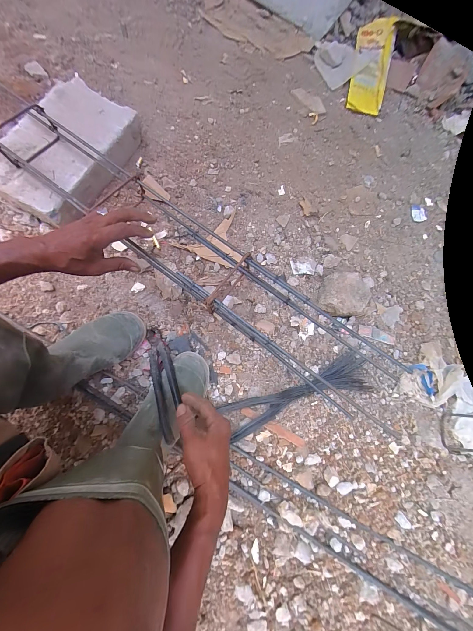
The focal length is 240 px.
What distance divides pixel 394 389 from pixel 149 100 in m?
0.961

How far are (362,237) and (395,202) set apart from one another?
128 millimetres

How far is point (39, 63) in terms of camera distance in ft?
2.102

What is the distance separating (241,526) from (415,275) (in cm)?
67.6

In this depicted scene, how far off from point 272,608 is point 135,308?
625mm

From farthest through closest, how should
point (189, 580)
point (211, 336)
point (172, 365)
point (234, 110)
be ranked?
1. point (234, 110)
2. point (211, 336)
3. point (172, 365)
4. point (189, 580)

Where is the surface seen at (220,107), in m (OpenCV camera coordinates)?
(-0.042, -0.539, 0.633)

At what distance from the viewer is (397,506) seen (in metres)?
0.485

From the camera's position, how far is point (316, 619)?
0.440 metres

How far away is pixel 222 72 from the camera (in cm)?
64.6

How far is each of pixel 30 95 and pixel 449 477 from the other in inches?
51.27

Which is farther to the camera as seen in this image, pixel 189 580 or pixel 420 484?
pixel 420 484

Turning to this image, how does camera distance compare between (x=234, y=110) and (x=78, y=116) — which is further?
(x=234, y=110)

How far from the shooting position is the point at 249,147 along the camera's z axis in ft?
2.074

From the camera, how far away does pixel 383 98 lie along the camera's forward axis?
63.7cm

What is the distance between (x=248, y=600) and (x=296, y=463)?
0.246 meters

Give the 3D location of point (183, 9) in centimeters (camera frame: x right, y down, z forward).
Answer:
(-13.2, -76.8, 61.3)

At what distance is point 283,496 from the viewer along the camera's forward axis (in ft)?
1.587

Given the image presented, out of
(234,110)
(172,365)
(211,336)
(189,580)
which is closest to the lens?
(189,580)

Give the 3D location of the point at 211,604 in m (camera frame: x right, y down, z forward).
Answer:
(-0.046, 0.525, 0.443)

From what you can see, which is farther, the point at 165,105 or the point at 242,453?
the point at 165,105

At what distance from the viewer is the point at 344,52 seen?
63.6cm

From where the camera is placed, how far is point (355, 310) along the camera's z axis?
1.747 ft
